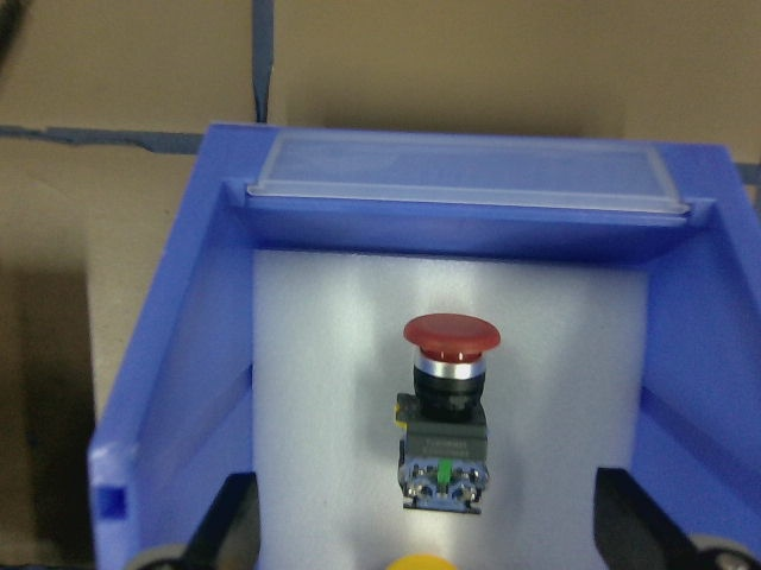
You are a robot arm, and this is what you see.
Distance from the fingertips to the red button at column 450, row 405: 5.6 centimetres.
